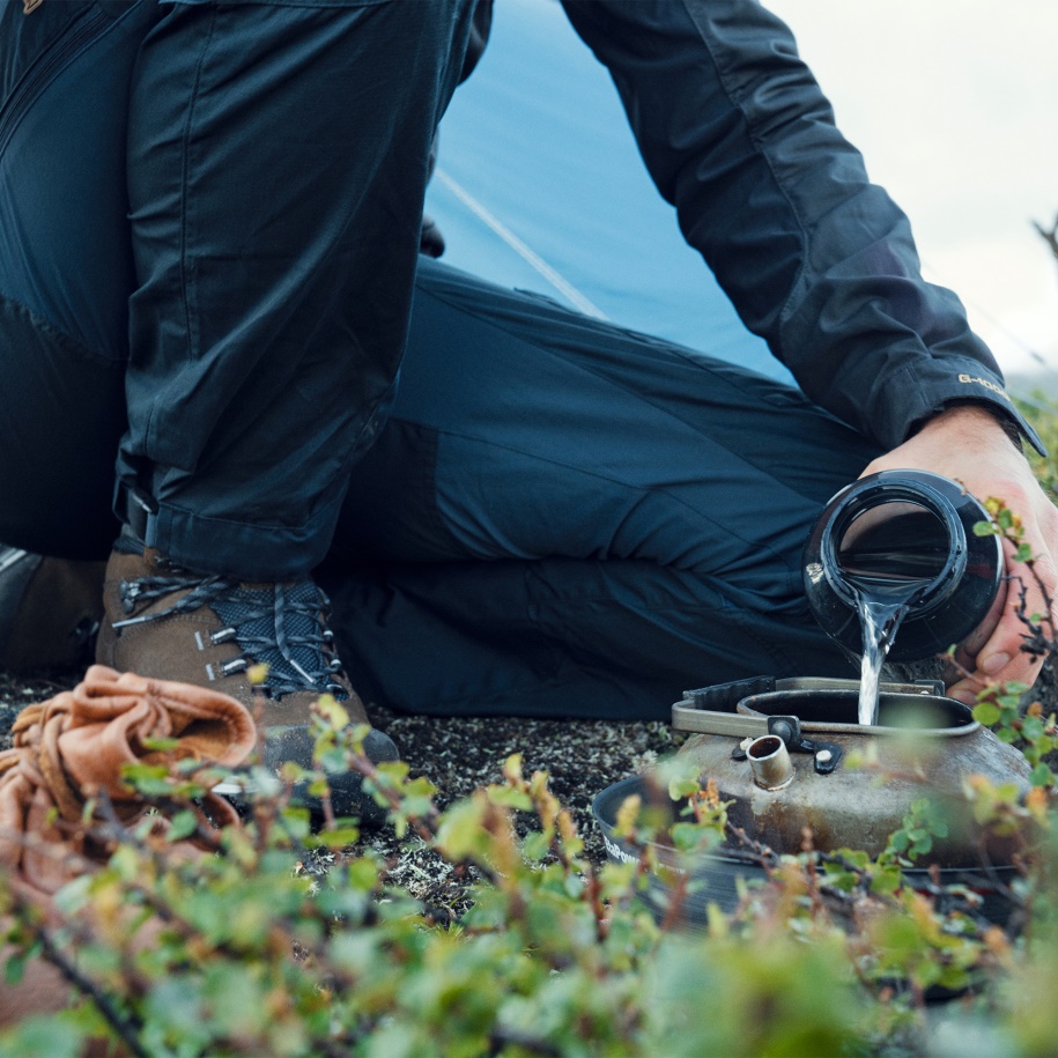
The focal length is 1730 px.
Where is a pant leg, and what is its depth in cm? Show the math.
Location: (579, 516)
Edges: (343, 516), (815, 516)
Apparent size = 815 - 343 = 472 px
Real size ≈ 29.1 cm
Depth = focal length * real size / apparent size = 1730 * 29.1 / 472 = 106.7 cm
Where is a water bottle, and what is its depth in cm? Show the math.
Location: (905, 566)
Edges: (815, 524), (1000, 607)
Apparent size = sqrt((1000 - 815)^2 + (607 - 524)^2) = 203 px
Real size ≈ 9.7 cm
Depth = focal length * real size / apparent size = 1730 * 9.7 / 203 = 82.7 cm
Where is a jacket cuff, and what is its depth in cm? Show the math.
Location: (986, 398)
Edges: (937, 387), (1045, 449)
Apparent size = sqrt((1045 - 937)^2 + (449 - 387)^2) = 125 px
Real size ≈ 6.7 cm
Depth = focal length * real size / apparent size = 1730 * 6.7 / 125 = 92.7 cm
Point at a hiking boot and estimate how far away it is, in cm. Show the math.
Location: (232, 644)
Edges: (108, 563), (392, 760)
Apparent size = sqrt((392 - 108)^2 + (760 - 563)^2) = 346 px
Real size ≈ 18.4 cm
Depth = focal length * real size / apparent size = 1730 * 18.4 / 346 = 92.0 cm
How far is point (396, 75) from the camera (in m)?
0.86
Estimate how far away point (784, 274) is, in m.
1.05
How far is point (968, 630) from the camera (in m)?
0.80
